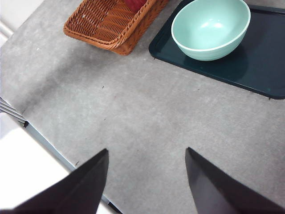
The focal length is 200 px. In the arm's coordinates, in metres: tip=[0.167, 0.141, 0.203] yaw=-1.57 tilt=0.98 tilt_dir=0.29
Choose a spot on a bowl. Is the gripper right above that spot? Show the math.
Bowl: at (211, 28)
Where the gripper would land: (200, 196)
Gap right in the picture: about 0.062 m
Gap up in the picture: about 0.278 m
Picture right, in the arm's axes = (cos(yaw), sin(yaw)) = (cos(-1.57), sin(-1.57)) = (0.001, -1.000)
Picture up, in the arm's axes = (-sin(yaw), cos(yaw)) = (1.000, 0.001)
Move = gap right * picture right + gap up * picture up = 0.062 * (0.001, -1.000) + 0.278 * (1.000, 0.001) = (0.278, -0.062) m
Target = tip + move = (0.167, 0.141) + (0.278, -0.062) = (0.445, 0.079) m
Length of the move = sqrt(0.278^2 + (-0.062)^2) = 0.285 m
Lined up (within 0.02 m)? 0.285 >= 0.02, so no
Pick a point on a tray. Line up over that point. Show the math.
Tray: at (254, 67)
Where the gripper would land: (200, 196)
Gap right in the picture: about 0.111 m
Gap up in the picture: about 0.181 m
Picture right, in the arm's axes = (cos(yaw), sin(yaw)) = (cos(-1.57), sin(-1.57)) = (0.001, -1.000)
Picture up, in the arm's axes = (-sin(yaw), cos(yaw)) = (1.000, 0.001)
Move = gap right * picture right + gap up * picture up = 0.111 * (0.001, -1.000) + 0.181 * (1.000, 0.001) = (0.181, -0.111) m
Target = tip + move = (0.167, 0.141) + (0.181, -0.111) = (0.348, 0.030) m
Length of the move = sqrt(0.181^2 + (-0.111)^2) = 0.212 m
Lined up before the move (within 0.02 m)? 0.212 >= 0.02, so no
